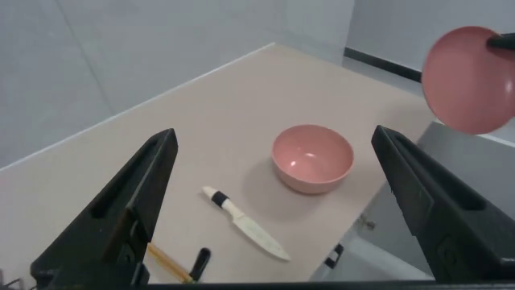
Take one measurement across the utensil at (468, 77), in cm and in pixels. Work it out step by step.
Real size: about 17.8 cm
Endpoints: (468, 26), (468, 132)
Size in the image = 132 - 26 = 106 px
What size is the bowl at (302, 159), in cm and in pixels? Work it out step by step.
Real size: about 14.6 cm
Endpoints: (273, 159), (352, 159)
Size in the image = 352 - 273 = 79 px
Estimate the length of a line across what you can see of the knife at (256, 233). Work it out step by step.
Real size: about 20.0 cm
Endpoints: (204, 187), (286, 260)
Size in the image = sqrt((286 - 204)^2 + (260 - 187)^2) = 110 px
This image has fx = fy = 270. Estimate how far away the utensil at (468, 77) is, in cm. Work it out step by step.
Distance = focal length * real size / size in the image = 270 * 17.8 / 106 = 45.3 cm
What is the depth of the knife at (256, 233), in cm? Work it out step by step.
Distance = focal length * real size / size in the image = 270 * 20.0 / 110 = 49.1 cm
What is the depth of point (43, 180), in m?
0.555
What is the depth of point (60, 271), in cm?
6.3
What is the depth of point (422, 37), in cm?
125.6
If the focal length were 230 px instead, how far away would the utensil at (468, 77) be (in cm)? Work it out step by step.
Distance = focal length * real size / size in the image = 230 * 17.8 / 106 = 38.6 cm
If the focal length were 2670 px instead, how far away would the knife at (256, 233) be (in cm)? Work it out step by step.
Distance = focal length * real size / size in the image = 2670 * 20.0 / 110 = 485.5 cm
